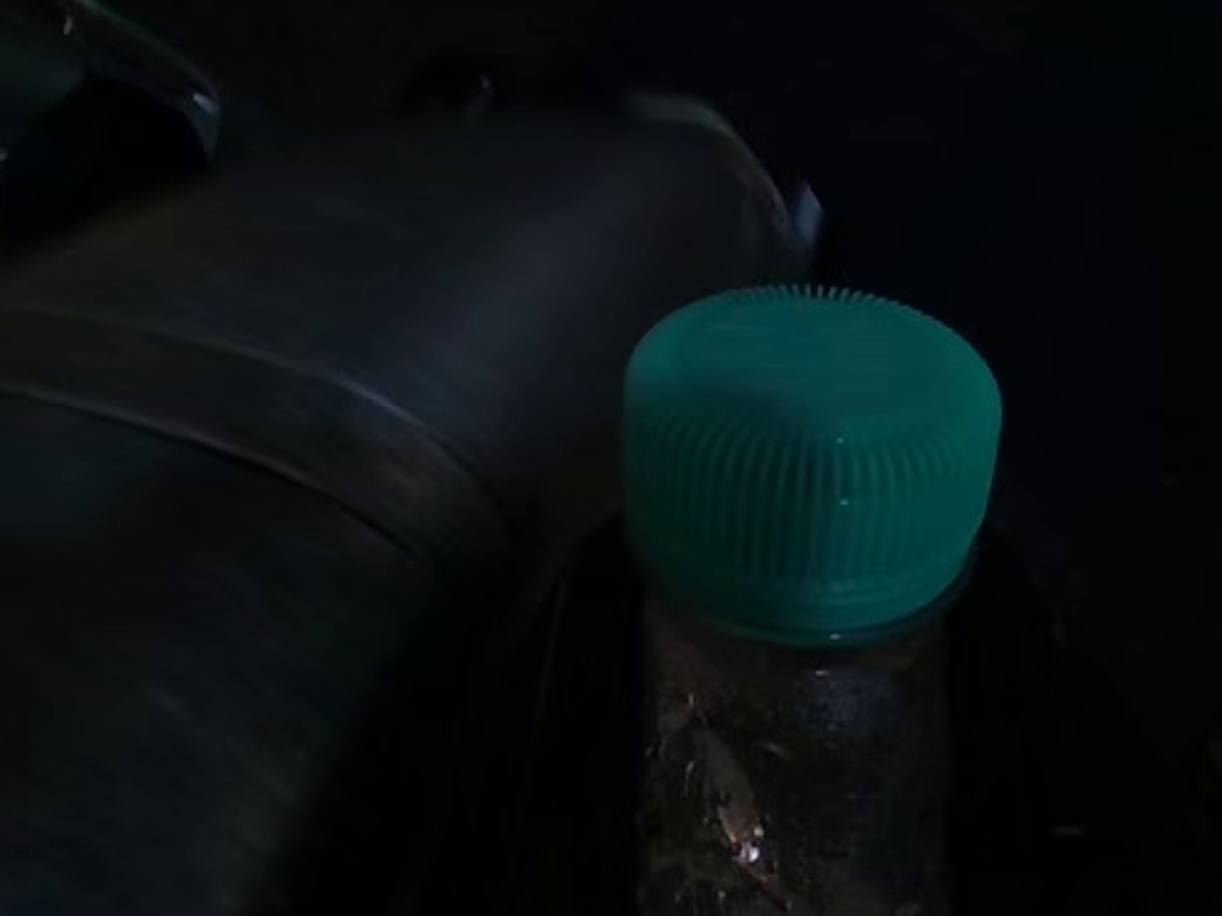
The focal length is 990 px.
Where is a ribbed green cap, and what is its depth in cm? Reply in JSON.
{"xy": [811, 454], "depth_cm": 7.1}
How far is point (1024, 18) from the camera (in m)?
0.60
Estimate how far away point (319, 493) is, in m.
0.10
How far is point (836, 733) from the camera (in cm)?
8.2
